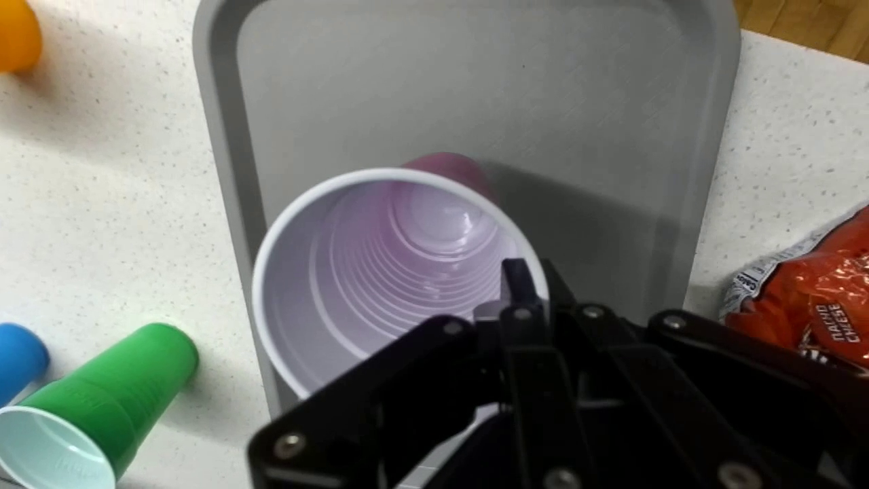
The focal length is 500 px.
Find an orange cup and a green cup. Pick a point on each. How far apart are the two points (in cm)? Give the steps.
Orange cup: pixel (16, 36), depth ≈ 31.3 cm
Green cup: pixel (106, 416), depth ≈ 32.9 cm
Difference across the image ≈ 25.0 cm
Depth difference = 32.9 − 31.3 = 1.6 cm
Distance = √(difference across the image² + depth difference²) = √(25.0² + 1.6²) = 25.1 cm
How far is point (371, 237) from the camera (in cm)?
22.5
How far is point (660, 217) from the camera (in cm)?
30.7
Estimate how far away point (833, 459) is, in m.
0.092
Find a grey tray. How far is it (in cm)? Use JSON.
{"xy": [568, 89], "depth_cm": 28.6}
